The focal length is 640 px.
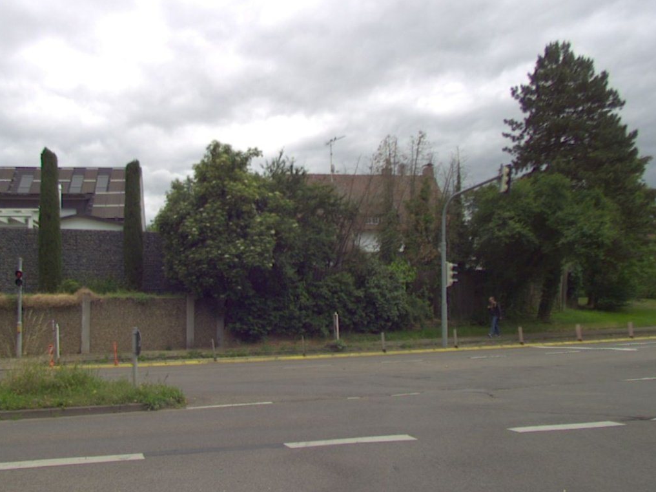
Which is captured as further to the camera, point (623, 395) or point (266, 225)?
point (266, 225)

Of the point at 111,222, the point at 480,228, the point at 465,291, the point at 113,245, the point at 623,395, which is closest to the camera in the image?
the point at 623,395

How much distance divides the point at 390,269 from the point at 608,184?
46.4 feet

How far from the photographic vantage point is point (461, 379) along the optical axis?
13.3 metres

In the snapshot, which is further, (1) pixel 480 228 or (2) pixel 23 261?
(1) pixel 480 228

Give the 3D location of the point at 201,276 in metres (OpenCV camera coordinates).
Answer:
(-4.87, 1.14, 24.31)

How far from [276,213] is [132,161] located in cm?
633

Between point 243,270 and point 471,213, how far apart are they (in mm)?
13371

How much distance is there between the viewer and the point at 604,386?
39.2 feet

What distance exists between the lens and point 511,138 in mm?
38245

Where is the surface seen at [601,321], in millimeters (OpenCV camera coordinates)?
(15631, 4317, 40331)

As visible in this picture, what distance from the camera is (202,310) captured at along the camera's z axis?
983 inches

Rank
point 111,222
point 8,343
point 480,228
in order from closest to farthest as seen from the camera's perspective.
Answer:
point 8,343, point 480,228, point 111,222

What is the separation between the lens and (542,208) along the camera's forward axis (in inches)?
1248

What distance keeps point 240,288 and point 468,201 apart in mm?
15799

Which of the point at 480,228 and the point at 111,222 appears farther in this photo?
the point at 111,222

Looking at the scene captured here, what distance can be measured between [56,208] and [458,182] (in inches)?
808

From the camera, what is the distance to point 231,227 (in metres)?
24.0

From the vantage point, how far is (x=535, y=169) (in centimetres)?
3783

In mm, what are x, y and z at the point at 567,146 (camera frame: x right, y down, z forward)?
(13462, -5441, 39866)

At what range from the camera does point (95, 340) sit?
22.8 m

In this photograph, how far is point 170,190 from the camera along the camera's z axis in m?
25.3

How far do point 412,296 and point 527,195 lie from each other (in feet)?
24.7
